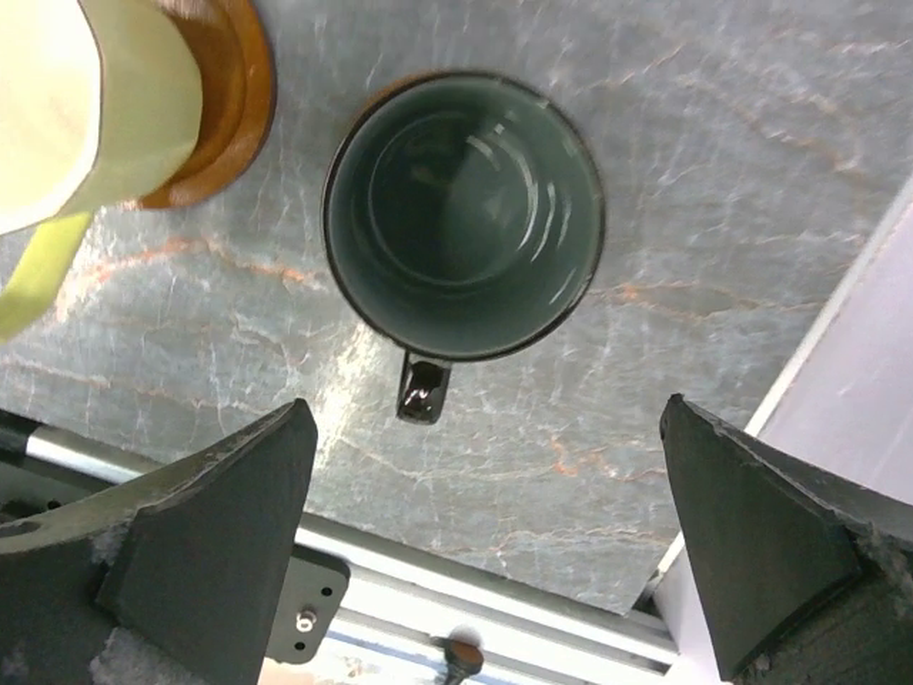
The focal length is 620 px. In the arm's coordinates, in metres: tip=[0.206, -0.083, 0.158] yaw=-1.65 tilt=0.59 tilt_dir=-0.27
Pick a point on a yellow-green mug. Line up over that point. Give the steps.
Yellow-green mug: pixel (0, 124)
Where the gripper would land: (464, 327)
Offset right in the image ≈ -0.133 m
Offset up in the image ≈ 0.068 m
Image right, in the arm's axes = (cos(yaw), sin(yaw)) = (cos(-1.65), sin(-1.65)) = (-0.079, -0.997)
Image up, in the arm's axes = (-sin(yaw), cos(yaw)) = (0.997, -0.079)
Move = offset right × image right + offset up × image up = -0.133 × (-0.079, -0.997) + 0.068 × (0.997, -0.079) = (0.078, 0.127) m
Goal = tip + move = (0.206, -0.083) + (0.078, 0.127) = (0.284, 0.044) m
Length of the move = √(0.078² + 0.127²) = 0.149 m
Lined up before moving (within 0.02 m)? 0.149 ≥ 0.02, so no
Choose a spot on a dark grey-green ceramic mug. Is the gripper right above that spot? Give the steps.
Dark grey-green ceramic mug: pixel (461, 203)
Where the gripper would land: (464, 327)
Offset right in the image ≈ 0.004 m
Offset up in the image ≈ 0.037 m
Image right, in the arm's axes = (cos(yaw), sin(yaw)) = (cos(-1.65), sin(-1.65)) = (-0.079, -0.997)
Image up, in the arm's axes = (-sin(yaw), cos(yaw)) = (0.997, -0.079)
Move = offset right × image right + offset up × image up = 0.004 × (-0.079, -0.997) + 0.037 × (0.997, -0.079) = (0.037, -0.007) m
Goal = tip + move = (0.206, -0.083) + (0.037, -0.007) = (0.243, -0.090) m
Length of the move = √(0.037² + (-0.007)²) = 0.038 m
Lined up (within 0.02 m)? 0.038 ≥ 0.02, so no
